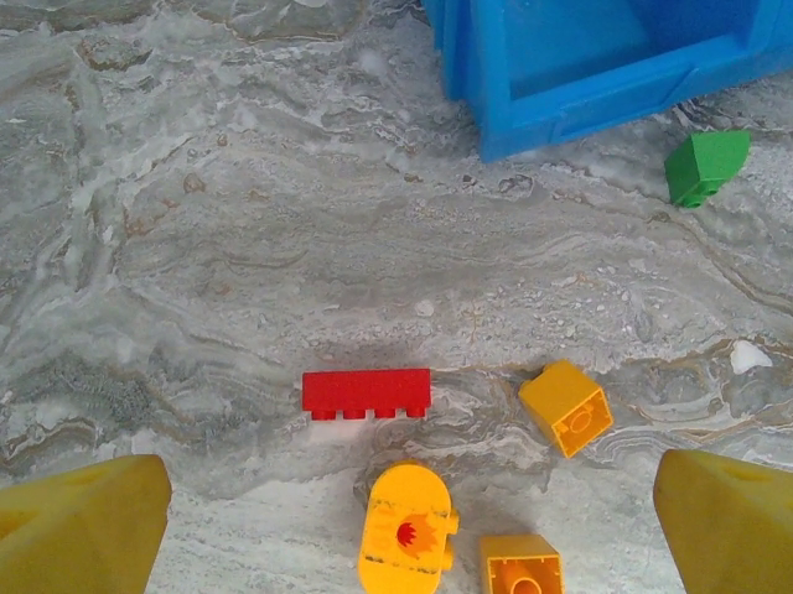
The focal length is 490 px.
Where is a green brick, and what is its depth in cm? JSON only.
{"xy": [706, 165], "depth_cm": 26.1}
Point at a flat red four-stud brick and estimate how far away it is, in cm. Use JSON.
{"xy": [366, 394], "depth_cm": 23.9}
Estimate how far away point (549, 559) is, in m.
0.209
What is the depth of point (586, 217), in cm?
28.9
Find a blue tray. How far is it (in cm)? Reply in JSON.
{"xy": [582, 105], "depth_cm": 24.6}
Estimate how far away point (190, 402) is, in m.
0.274
